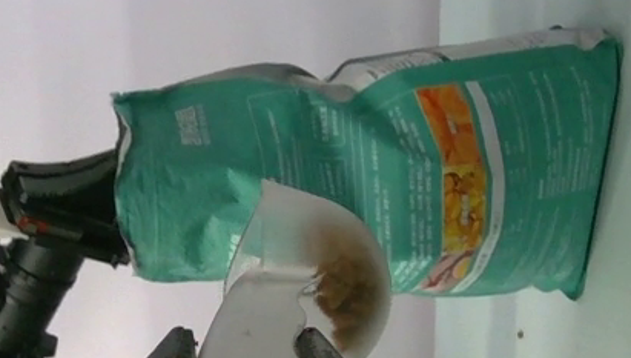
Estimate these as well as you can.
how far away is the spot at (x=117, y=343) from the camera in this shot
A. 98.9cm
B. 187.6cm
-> A. 98.9cm
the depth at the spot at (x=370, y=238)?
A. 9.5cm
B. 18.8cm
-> B. 18.8cm
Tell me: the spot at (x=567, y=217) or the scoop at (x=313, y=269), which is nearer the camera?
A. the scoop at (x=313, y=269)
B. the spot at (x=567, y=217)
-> A. the scoop at (x=313, y=269)
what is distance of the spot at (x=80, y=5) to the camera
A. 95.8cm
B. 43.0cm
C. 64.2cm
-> A. 95.8cm
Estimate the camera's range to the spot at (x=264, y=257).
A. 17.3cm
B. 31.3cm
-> A. 17.3cm
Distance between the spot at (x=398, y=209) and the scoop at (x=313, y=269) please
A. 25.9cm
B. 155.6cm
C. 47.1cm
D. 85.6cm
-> A. 25.9cm
